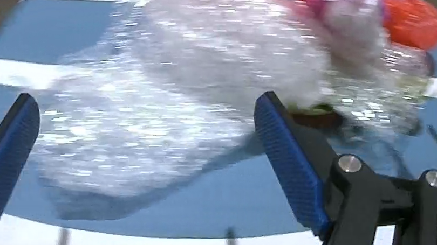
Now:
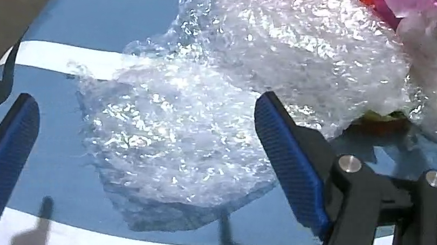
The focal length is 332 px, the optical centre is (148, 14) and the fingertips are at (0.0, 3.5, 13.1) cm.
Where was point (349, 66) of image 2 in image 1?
[262, 63]
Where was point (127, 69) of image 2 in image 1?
[60, 79]
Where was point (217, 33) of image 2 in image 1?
[141, 41]
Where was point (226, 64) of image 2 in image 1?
[152, 69]
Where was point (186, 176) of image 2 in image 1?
[102, 170]
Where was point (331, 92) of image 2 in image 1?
[248, 89]
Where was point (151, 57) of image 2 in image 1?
[83, 67]
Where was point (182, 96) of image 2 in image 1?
[108, 100]
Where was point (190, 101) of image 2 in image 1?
[113, 104]
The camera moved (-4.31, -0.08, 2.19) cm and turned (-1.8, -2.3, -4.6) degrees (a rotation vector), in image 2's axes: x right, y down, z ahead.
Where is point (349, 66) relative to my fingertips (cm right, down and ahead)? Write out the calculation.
Match in image 1: (262, 63)
Lens distortion: too large to triangulate
Depth by eye ~ 16.4 cm
Right of the camera ~ 11.6 cm
Down from the camera ~ 3.0 cm
From the fingertips = (right, down, depth) - fingertips = (11.6, 3.0, 16.4) - (0.0, 3.5, 13.1) = (11.6, -0.5, 3.3) cm
Between the fingers? no
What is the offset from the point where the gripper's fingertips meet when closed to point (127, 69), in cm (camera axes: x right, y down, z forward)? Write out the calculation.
Match in image 1: (60, 79)
Lens distortion: small
Without the rotation = (60, 79) rotated by (1.8, 2.3, 4.6) degrees = (70, 61)
Parallax in x = 70 - 127 = -57 px
Pixels from centre = 70 - 148 = -78 px
Depth = (focal length * move right - pixels from centre * move ahead) / parallax = (332 * (-4.31) - (-78) * 2.19) / (-57) = (-1430.92 - (-170.82)) / (-57) = -1260.1 / (-57) = 22.1 cm
Right of the camera = (x - centre x) * depth / focal length = (127 - 148) * 22.1 / 332 = -1.4 cm
Down from the camera = (y - centre y) * depth / focal length = (69 - 14) * 22.1 / 332 = 3.7 cm
From the fingertips = (right, down, depth) - fingertips = (-1.4, 3.7, 22.1) - (0.0, 3.5, 13.1) = (-1.4, 0.2, 9.0) cm
Between the fingers? no
